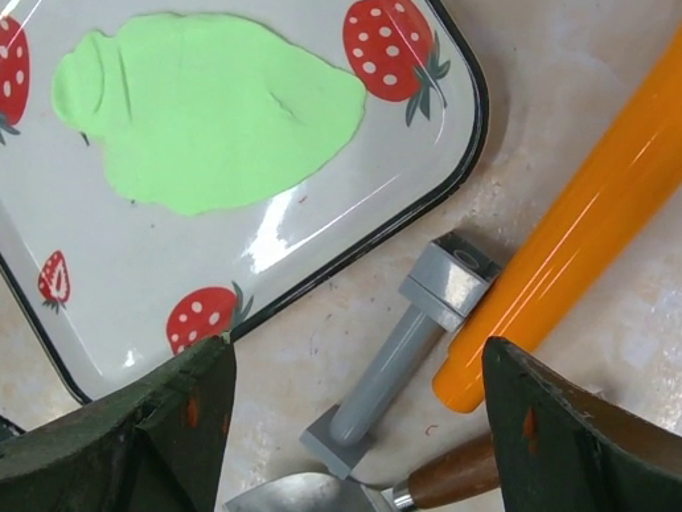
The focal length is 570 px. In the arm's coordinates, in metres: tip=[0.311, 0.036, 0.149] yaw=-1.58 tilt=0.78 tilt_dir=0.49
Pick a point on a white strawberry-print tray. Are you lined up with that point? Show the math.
White strawberry-print tray: at (138, 278)
Where the gripper would land if it went straight down: (466, 274)
Gap right in the picture ≈ -0.226 m
Gap up in the picture ≈ -0.031 m
Picture right, in the arm's axes = (cos(yaw), sin(yaw)) = (cos(-1.58), sin(-1.58)) = (-0.009, -1.000)
Picture up, in the arm's axes = (-sin(yaw), cos(yaw)) = (1.000, -0.009)
Move = gap right × picture right + gap up × picture up = -0.226 × (-0.009, -1.000) + (-0.031) × (1.000, -0.009) = (-0.029, 0.226) m
New position = tip + move = (0.311, 0.036) + (-0.029, 0.226) = (0.282, 0.262) m
Length of the move = √((-0.029)² + 0.226²) = 0.228 m
Lined up (within 0.02 m)? 0.228 ≥ 0.02, so no
